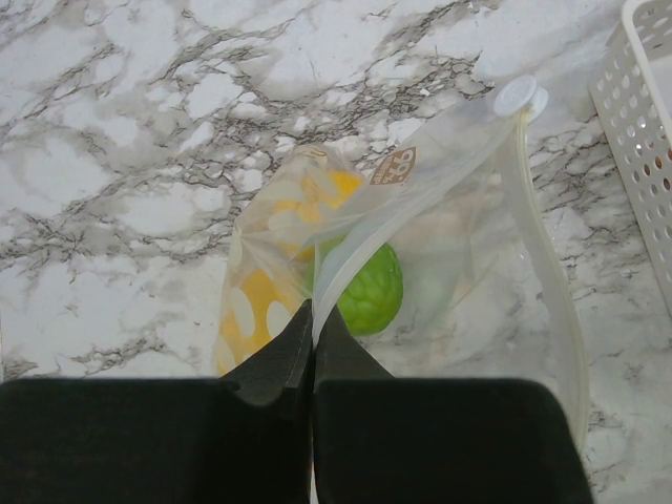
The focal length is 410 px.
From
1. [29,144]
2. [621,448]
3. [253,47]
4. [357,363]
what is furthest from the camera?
[29,144]

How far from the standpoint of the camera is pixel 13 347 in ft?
1.350

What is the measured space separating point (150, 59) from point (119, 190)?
0.138m

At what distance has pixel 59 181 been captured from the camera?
421 mm

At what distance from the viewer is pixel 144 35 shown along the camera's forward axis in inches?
16.54

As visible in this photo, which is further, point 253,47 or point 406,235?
point 253,47

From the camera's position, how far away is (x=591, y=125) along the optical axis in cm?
32.5

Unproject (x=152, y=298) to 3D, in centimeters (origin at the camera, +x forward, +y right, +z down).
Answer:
(38.6, -17.6, 3.9)

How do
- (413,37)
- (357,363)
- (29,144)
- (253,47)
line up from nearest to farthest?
(357,363), (413,37), (253,47), (29,144)

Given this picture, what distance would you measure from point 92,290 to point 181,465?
0.436 meters

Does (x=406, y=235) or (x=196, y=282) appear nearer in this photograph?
(x=406, y=235)

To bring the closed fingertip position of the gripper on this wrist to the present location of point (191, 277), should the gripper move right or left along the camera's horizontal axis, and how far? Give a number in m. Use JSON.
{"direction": "left", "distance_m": 0.130}

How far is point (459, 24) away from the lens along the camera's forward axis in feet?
1.167

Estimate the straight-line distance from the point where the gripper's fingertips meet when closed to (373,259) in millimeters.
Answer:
130

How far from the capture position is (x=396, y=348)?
33.8cm

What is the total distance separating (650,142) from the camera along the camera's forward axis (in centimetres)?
26.2

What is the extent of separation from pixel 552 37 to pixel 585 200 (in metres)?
0.140

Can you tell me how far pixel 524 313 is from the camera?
12.64 inches

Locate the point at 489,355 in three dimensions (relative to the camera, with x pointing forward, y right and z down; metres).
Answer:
(0.323, 0.118, 0.077)

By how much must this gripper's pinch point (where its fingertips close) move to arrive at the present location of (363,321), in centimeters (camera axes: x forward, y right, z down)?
(12.3, 2.3, 2.4)

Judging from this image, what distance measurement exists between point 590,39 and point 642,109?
0.112 m

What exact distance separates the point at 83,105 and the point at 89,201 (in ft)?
0.342

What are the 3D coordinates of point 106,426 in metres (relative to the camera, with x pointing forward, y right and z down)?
(0.031, -0.018, 0.013)

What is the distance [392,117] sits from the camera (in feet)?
1.176

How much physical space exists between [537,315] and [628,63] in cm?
18.2

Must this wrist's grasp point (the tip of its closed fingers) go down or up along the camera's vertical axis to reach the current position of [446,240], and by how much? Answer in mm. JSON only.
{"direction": "up", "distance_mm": 32}

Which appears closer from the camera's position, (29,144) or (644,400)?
(644,400)
